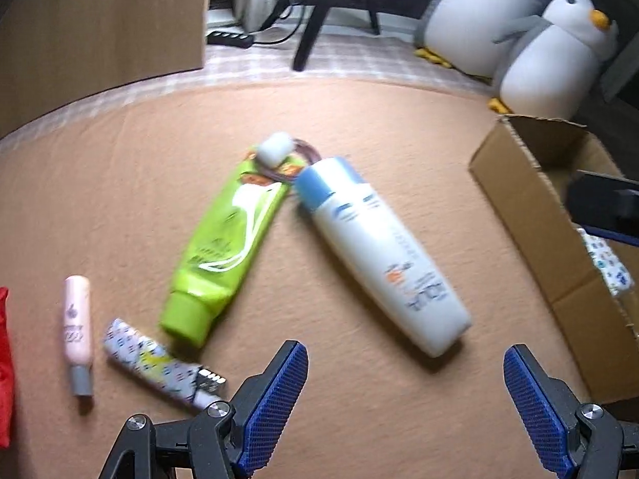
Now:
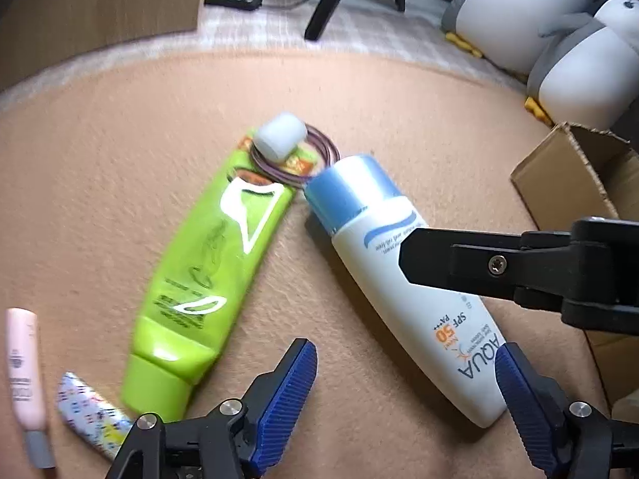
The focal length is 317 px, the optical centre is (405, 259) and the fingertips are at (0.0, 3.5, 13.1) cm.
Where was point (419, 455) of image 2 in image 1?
[383, 379]
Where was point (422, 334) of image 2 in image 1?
[378, 278]
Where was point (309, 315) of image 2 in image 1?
[298, 271]
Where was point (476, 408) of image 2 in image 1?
[428, 339]
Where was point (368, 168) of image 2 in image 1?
[340, 165]
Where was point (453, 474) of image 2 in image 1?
[414, 399]
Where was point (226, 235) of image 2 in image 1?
[238, 218]
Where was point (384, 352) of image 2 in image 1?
[354, 298]
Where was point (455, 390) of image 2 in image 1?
[409, 323]
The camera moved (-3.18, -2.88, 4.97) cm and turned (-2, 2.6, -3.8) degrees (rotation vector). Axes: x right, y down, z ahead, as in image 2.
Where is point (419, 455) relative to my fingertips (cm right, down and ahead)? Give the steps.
Match in image 1: (383, 379)
Lens distortion: too large to triangulate
Estimated depth ≈ 12.8 cm
Right of the camera ≈ 0.6 cm
Down from the camera ≈ 9.2 cm
From the fingertips = (right, down, depth) - fingertips = (0.6, 9.2, 12.8) - (0.0, 3.5, 13.1) = (0.6, 5.7, -0.3) cm
If I closed now, would that point be between the fingertips? no
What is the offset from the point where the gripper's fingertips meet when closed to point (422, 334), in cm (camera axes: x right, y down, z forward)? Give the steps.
Match in image 1: (378, 278)
Lens distortion: small
Corrected for the turn = (378, 278) rotated by (2, -2.6, 3.8) degrees = (363, 265)
Parallax in y = 265 - 334 = -69 px
Pixels from centre = 265 - 259 = 6 px
Depth = (focal length × move down - pixels from centre × move ahead) / parallax = (317 × (-2.88) - 6 × 4.97) / (-69) = (-912.96 - 29.82) / (-69) = -942.78 / (-69) = 13.7 cm
Right of the camera = (x - centre x) × depth / focal length = (422 - 405) × 13.7 / 317 = 0.7 cm
Down from the camera = (y - centre y) × depth / focal length = (334 - 259) × 13.7 / 317 = 3.2 cm
From the fingertips = (right, down, depth) - fingertips = (0.7, 3.2, 13.7) - (0.0, 3.5, 13.1) = (0.7, -0.3, 0.6) cm
If I closed now, would that point be between the fingertips? maybe
